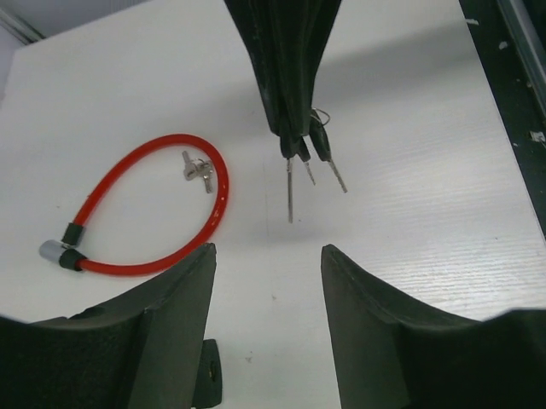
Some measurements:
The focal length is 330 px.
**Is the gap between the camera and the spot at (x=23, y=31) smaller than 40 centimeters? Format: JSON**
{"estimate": false}

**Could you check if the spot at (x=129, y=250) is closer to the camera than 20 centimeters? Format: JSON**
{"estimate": false}

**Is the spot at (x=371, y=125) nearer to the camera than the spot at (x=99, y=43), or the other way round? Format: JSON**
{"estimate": "spot at (x=371, y=125)"}

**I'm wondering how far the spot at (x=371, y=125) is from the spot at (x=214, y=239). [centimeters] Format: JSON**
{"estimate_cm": 20.6}

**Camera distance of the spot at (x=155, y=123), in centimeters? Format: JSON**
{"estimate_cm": 44.1}

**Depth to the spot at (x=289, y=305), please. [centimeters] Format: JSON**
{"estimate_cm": 31.4}

